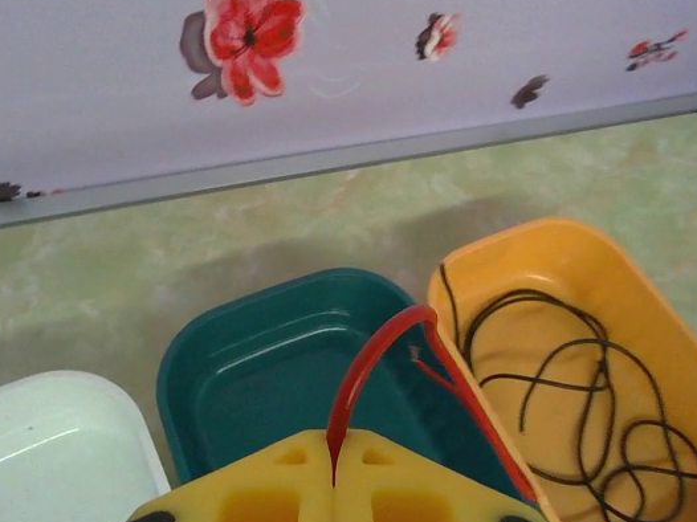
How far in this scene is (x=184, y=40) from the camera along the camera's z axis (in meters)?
0.35

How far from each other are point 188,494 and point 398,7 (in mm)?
393

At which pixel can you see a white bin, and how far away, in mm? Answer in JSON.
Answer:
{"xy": [11, 465], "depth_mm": 295}

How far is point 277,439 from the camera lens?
1.090ft

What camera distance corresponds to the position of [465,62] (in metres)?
0.46

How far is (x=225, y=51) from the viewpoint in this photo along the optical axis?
0.37 meters

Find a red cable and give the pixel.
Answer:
(353, 379)

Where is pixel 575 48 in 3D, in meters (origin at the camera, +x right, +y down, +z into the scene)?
(0.213, -0.199, 0.494)

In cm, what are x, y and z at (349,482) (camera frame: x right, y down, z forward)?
(0.0, 3.0, 6.9)

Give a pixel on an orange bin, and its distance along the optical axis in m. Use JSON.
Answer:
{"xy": [647, 333], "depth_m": 0.377}

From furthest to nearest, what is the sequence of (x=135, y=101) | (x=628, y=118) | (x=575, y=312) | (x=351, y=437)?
(x=628, y=118), (x=575, y=312), (x=135, y=101), (x=351, y=437)

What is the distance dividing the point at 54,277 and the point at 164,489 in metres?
0.20

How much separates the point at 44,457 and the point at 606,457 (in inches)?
14.32

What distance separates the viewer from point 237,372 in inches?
13.68

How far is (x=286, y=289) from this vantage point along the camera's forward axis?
0.32m

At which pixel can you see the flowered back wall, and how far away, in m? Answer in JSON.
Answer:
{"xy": [302, 94], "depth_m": 0.427}

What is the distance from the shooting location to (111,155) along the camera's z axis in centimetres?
41.1

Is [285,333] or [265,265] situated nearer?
[285,333]

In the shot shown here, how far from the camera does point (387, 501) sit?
69 mm

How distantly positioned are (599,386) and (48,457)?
375mm

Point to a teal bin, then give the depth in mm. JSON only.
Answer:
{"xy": [263, 386], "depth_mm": 348}

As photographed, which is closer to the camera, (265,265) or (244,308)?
(244,308)

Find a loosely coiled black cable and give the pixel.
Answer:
(583,412)
